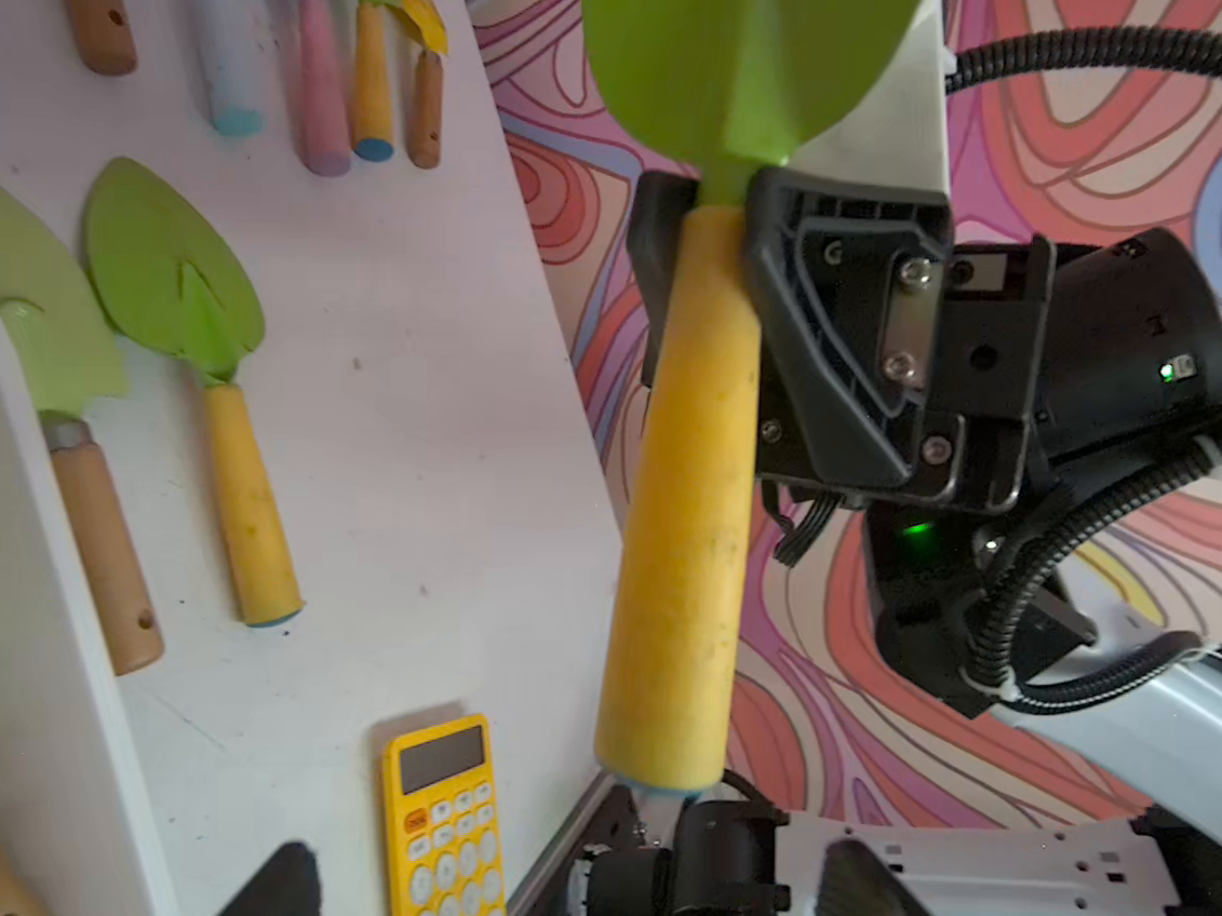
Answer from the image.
**Question:** Between the shovel @ (171,282) and the calculator @ (445,872), what's the distance?
**Answer:** roughly 0.297 m

**Question:** the yellow handle @ (661,741) how wide
**Answer:** About 0.022 m, judging by the image.

**Question:** Between the shovel @ (171,282) and the calculator, which is further from where the shot was taken?
**Answer:** It's the calculator.

**Question:** How far away from the viewer does the yellow handle @ (661,741) sit?
**Answer:** 0.127 m.

